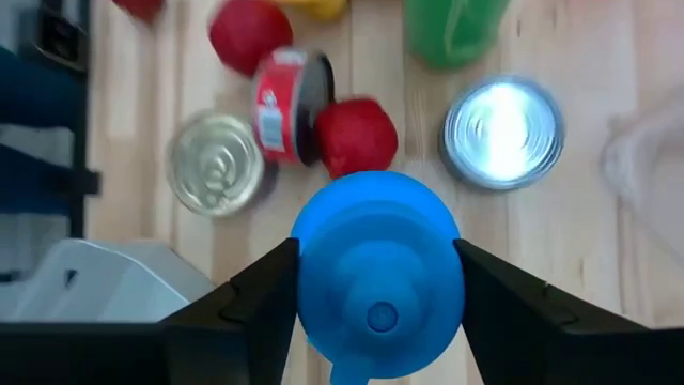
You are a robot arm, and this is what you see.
Would you say the small red-labelled tin or the cap is farther from the camera?
A. the cap B. the small red-labelled tin
Answer:
B.
Quick check: width of the silver can?
A. 17.7 cm B. 8.3 cm C. 3.8 cm D. 38.1 cm
Answer:
B.
Please compute the straight-line distance between the cap at (379, 317) and the small red-labelled tin at (280, 107).
A. 33.7 cm B. 17.4 cm
Answer:
B.
distance the red apple at (355, 136) and the silver can at (502, 131)
A. 22.6 cm B. 10.7 cm C. 5.1 cm
Answer:
B.
